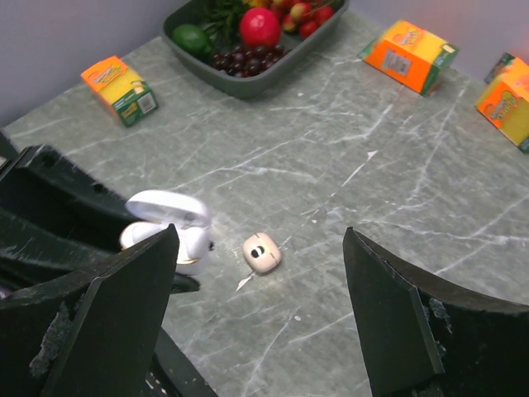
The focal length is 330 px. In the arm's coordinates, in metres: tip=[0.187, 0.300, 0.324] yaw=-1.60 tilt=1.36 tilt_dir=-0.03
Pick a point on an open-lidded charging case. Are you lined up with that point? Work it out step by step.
Open-lidded charging case: pixel (162, 208)
Spot straight below the gripper: (272, 323)
Error right in the image ≈ -0.061 m
Error up in the image ≈ 0.032 m
Image right, in the arm's axes = (cos(yaw), sin(yaw)) = (cos(-1.60), sin(-1.60)) = (-0.029, -1.000)
Image up, in the arm's axes = (-sin(yaw), cos(yaw)) = (1.000, -0.029)
Move = error right × image right + error up × image up = -0.061 × (-0.029, -1.000) + 0.032 × (1.000, -0.029) = (0.034, 0.060) m
Target = tip + move = (0.187, 0.300) + (0.034, 0.060) = (0.221, 0.360) m
Length of the move = √(0.034² + 0.060²) = 0.069 m
Lined up (within 0.02 m)? 0.069 ≥ 0.02, so no
